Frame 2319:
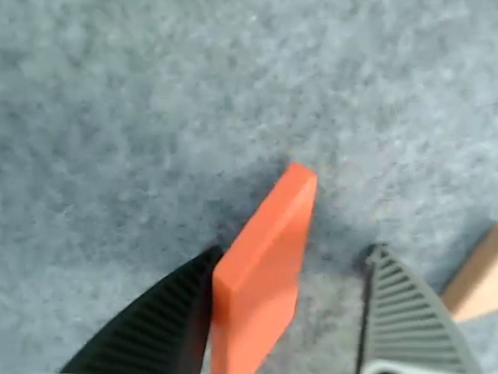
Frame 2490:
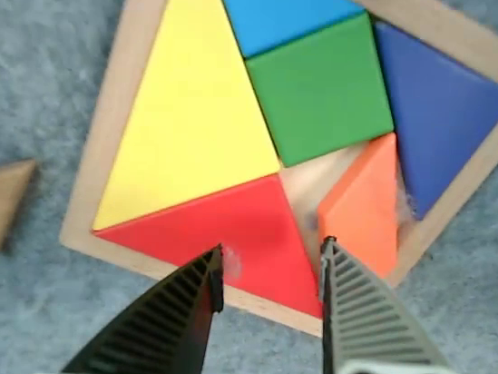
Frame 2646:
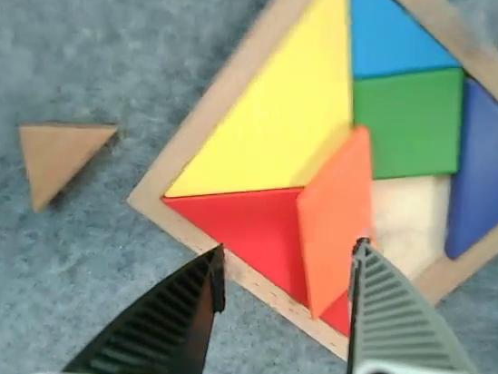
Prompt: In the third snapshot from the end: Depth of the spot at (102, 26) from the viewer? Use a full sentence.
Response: The camera's distance to the spot at (102, 26) comes out to 0.089 metres.

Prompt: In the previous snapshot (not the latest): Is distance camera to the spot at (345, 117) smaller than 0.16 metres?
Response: Yes.

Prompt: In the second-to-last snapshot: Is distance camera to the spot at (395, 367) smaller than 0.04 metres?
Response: No.

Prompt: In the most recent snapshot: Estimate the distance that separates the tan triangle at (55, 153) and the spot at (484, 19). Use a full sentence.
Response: The 3D distance between the tan triangle at (55, 153) and the spot at (484, 19) comes to 0.152 metres.

